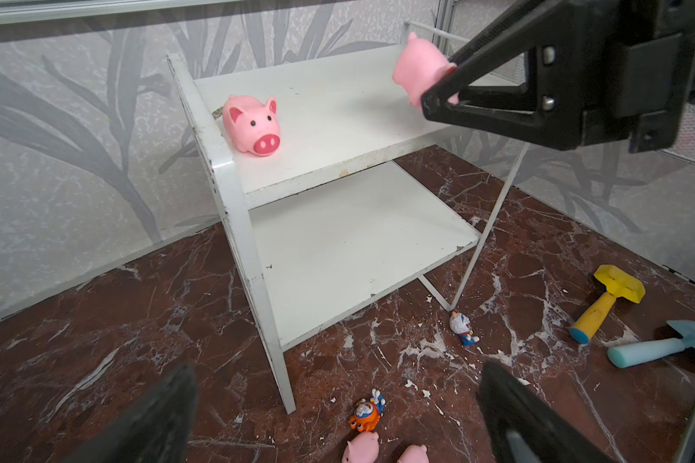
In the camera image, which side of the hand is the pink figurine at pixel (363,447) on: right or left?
right
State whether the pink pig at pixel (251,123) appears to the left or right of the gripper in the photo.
left
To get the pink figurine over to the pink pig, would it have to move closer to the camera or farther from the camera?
closer
